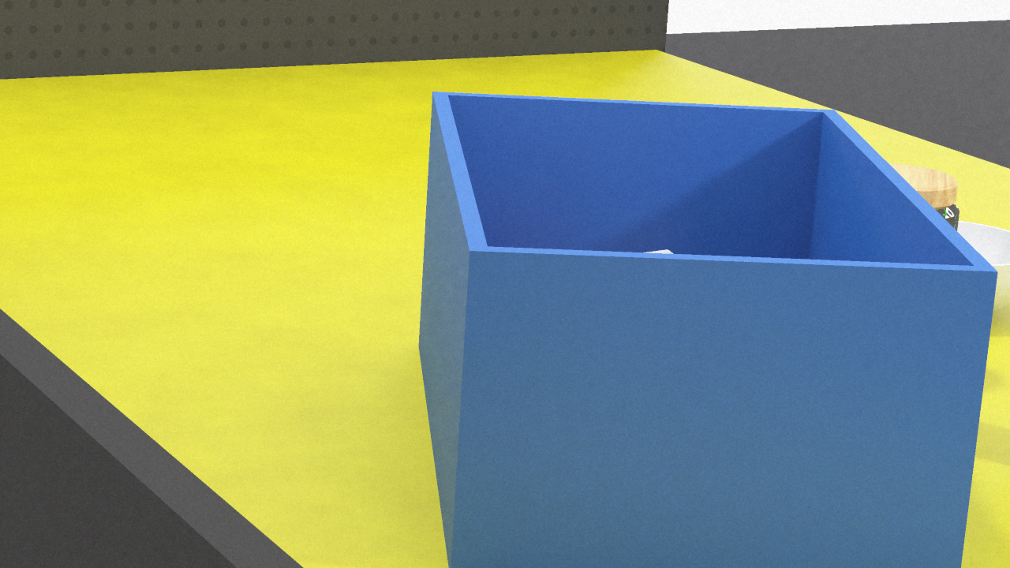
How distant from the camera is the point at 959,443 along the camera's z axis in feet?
3.859

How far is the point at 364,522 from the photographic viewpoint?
1239 mm

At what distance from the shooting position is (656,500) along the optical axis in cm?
117.2

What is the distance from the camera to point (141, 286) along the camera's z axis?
1630mm

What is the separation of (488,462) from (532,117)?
1.266 feet

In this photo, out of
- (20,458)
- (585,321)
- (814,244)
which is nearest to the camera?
(20,458)

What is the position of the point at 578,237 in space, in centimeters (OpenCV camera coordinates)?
(4.8, -3.0, 151.7)

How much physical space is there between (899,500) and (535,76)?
4.340 ft

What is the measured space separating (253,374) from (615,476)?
36.6 centimetres

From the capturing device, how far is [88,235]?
1750 mm

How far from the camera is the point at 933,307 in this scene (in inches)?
45.46

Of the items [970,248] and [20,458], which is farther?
[970,248]

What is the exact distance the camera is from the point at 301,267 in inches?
67.06

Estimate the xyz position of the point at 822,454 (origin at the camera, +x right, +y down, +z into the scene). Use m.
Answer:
(0.158, 0.085, 1.172)

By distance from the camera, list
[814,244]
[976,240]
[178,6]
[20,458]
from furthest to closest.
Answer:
1. [178,6]
2. [976,240]
3. [814,244]
4. [20,458]

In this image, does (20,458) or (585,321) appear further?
(585,321)

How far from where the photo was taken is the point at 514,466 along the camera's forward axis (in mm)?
1161

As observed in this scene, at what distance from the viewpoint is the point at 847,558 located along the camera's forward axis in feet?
3.901

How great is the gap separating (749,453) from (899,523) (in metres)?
0.088

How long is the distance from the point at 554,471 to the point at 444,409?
0.384 feet

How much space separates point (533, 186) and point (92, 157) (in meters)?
0.608

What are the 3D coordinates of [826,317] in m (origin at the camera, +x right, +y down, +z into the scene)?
(0.158, 0.016, 1.152)
